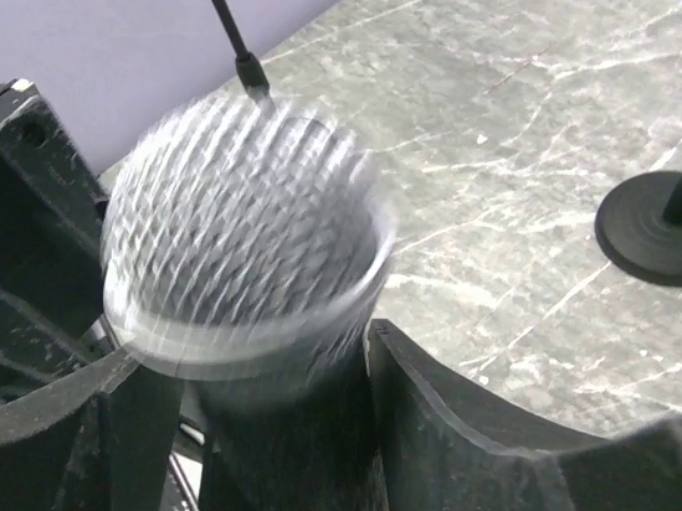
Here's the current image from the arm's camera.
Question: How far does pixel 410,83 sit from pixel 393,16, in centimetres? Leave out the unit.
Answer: 13.2

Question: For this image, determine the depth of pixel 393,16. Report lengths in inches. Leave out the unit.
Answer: 28.1

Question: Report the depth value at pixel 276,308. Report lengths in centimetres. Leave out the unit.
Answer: 9.5

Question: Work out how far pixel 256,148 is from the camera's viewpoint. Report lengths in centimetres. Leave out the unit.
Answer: 9.6

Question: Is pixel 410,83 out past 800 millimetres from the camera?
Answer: no

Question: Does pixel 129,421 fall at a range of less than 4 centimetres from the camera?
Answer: no

